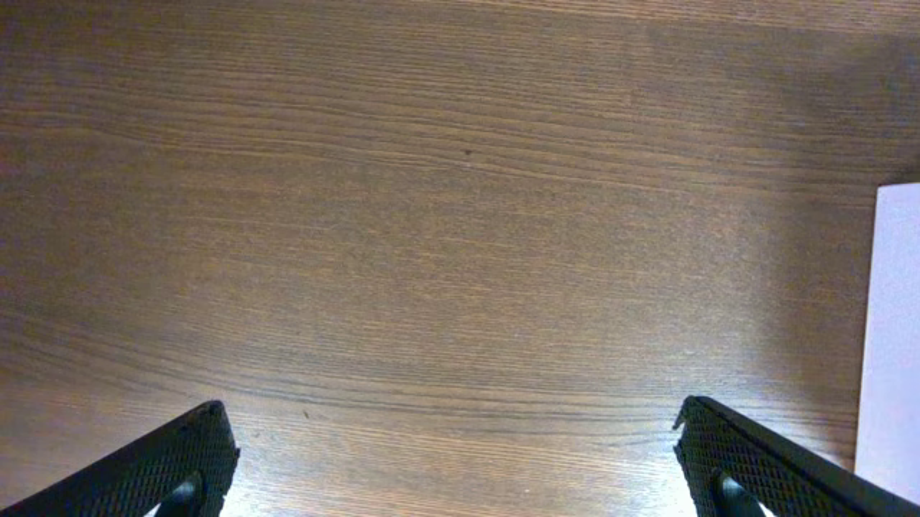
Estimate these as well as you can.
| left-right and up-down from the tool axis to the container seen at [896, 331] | Right by 10.8 inches; down by 3.8 inches. |
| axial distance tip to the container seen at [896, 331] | 6.7 inches. |
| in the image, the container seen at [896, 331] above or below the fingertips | Above. |
